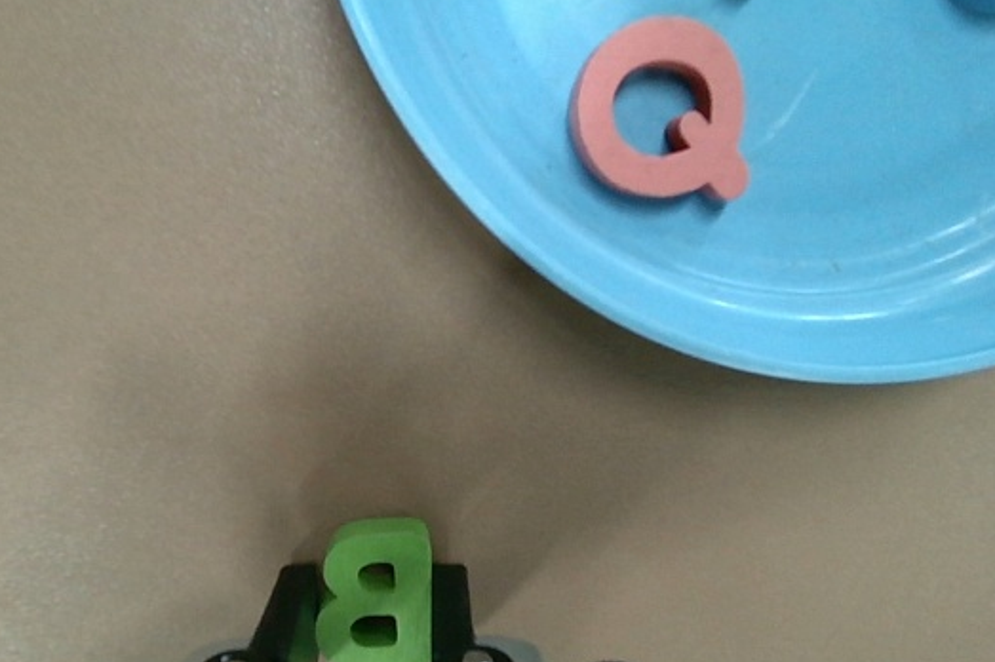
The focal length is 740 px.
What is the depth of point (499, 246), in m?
0.15
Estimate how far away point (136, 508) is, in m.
0.15
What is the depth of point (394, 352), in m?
0.15
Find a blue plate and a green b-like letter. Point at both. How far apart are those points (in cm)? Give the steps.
Blue plate: at (866, 263), depth ≈ 14.7 cm
Green b-like letter: at (371, 628), depth ≈ 15.1 cm
Offset across the image ≈ 12.5 cm
Depth offset = 15.1 - 14.7 = 0.4 cm
Distance = sqrt(offset across the image^2 + depth offset^2) = sqrt(12.5^2 + 0.4^2) = 12.5 cm
